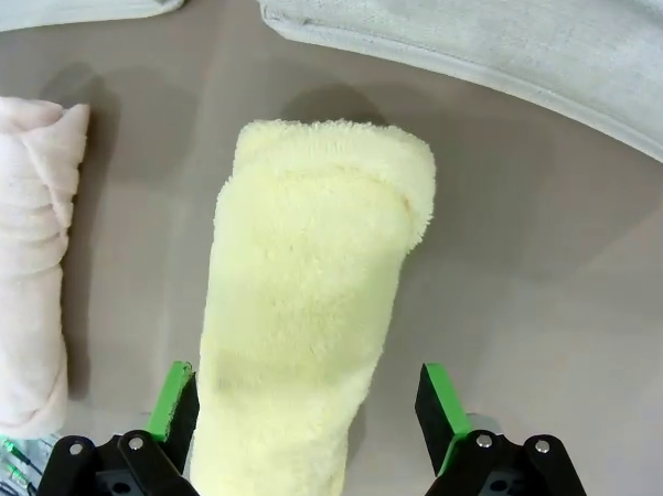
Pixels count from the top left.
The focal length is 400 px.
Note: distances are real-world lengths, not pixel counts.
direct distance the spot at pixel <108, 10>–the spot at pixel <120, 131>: 7.4cm
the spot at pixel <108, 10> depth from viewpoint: 17.2cm
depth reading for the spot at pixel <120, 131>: 18.8cm
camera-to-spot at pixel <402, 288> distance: 19.0cm
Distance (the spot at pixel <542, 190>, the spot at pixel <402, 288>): 8.3cm
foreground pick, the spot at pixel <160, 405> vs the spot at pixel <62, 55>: The spot at pixel <160, 405>
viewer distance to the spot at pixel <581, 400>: 19.3cm
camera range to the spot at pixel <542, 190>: 16.8cm
